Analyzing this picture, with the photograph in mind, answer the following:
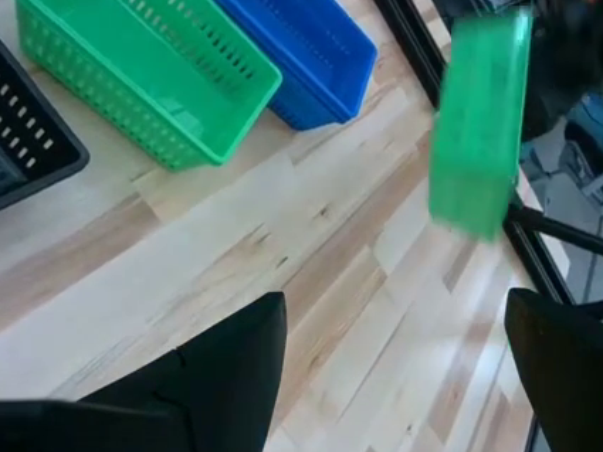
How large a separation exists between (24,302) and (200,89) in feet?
0.70

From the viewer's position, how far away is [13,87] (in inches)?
10.40

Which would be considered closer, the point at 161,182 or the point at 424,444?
the point at 161,182

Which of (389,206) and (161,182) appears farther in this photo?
(389,206)

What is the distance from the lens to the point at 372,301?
468mm

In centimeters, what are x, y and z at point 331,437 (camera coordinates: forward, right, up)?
(38.7, 2.6, -18.0)

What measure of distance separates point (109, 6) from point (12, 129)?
0.15 meters

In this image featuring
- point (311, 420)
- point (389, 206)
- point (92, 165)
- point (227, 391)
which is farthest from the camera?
point (389, 206)

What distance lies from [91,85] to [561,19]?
34.8cm

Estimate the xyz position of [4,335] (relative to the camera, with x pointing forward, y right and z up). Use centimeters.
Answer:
(27.2, -16.3, -6.1)

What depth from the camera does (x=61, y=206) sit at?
31.0cm

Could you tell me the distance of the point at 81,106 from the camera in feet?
1.11

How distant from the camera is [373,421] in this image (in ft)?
1.39

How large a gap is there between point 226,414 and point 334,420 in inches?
13.99

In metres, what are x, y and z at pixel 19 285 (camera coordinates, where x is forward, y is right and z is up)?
(0.283, -0.162, -0.035)

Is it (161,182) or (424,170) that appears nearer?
(161,182)

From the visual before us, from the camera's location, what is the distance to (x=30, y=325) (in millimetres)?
281

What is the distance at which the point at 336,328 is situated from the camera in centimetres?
42.7

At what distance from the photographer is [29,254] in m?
0.29

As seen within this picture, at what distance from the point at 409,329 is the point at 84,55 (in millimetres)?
385

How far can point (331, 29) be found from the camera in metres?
0.49

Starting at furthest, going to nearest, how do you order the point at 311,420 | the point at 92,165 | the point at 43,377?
the point at 311,420
the point at 92,165
the point at 43,377

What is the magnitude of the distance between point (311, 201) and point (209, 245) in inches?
4.87
